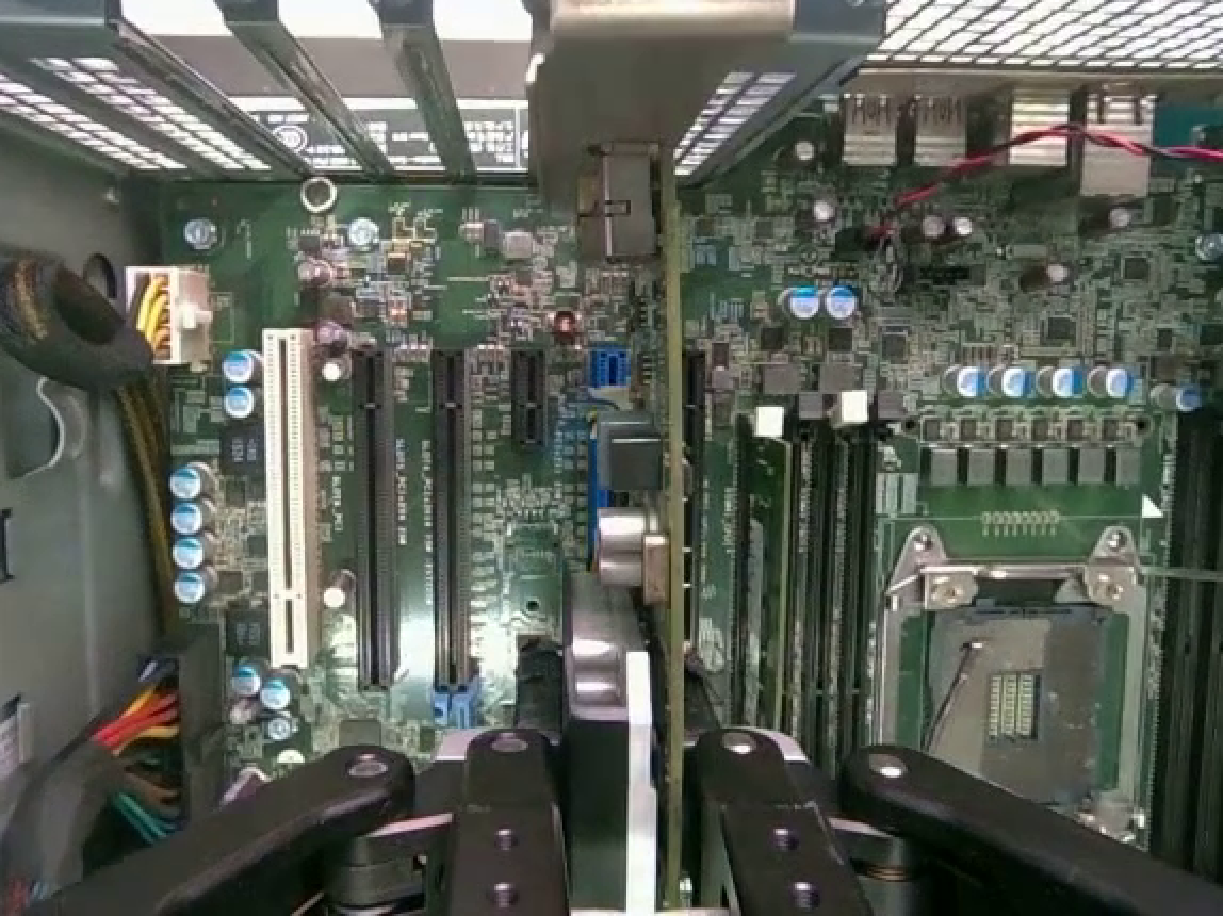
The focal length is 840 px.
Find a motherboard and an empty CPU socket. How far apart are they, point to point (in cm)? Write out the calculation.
Motherboard: pixel (499, 512), depth ≈ 22.3 cm
Empty CPU socket: pixel (1010, 682), depth ≈ 23.3 cm
Gap across the image ≈ 15.1 cm
Depth gap = 23.3 - 22.3 = 1.0 cm
Total distance = sqrt(gap across the image^2 + depth gap^2) = sqrt(15.1^2 + 1.0^2) = 15.1 cm
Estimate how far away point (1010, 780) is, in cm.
23.4
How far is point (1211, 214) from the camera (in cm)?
22.6
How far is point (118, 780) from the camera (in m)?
0.179
